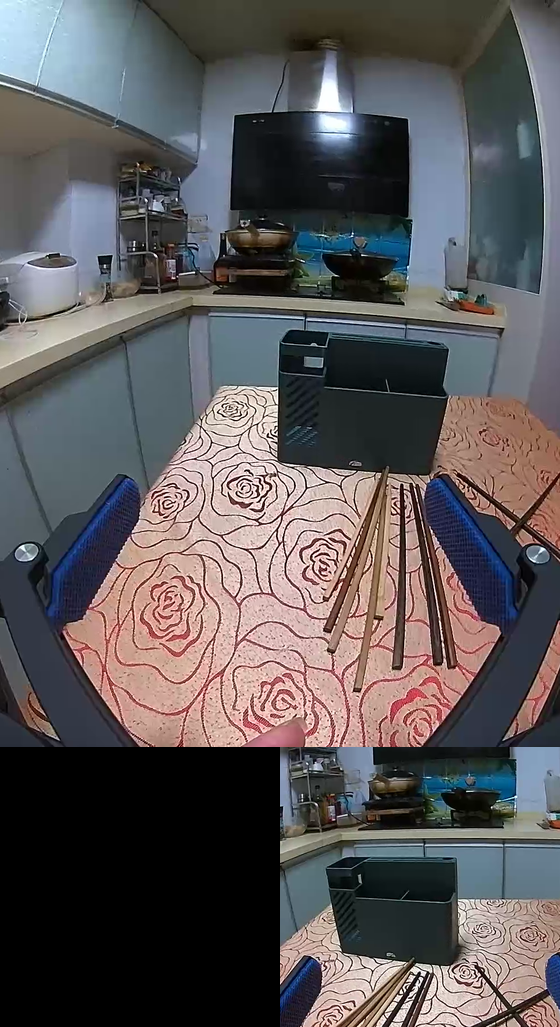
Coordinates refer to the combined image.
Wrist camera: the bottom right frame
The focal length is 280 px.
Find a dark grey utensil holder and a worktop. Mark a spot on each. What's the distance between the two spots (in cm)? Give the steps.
Dark grey utensil holder: pixel (398, 917), depth ~ 43.1 cm
Worktop: pixel (527, 933), depth ~ 52.5 cm
Offset across the image ~ 24.5 cm
Depth offset = 52.5 - 43.1 = 9.4 cm
Straight-line distance = sqrt(offset across the image**2 + depth offset**2) = sqrt(24.5**2 + 9.4**2) = 26.2 cm
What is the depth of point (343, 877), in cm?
43.8
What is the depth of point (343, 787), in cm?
182.1
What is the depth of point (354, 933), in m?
0.467
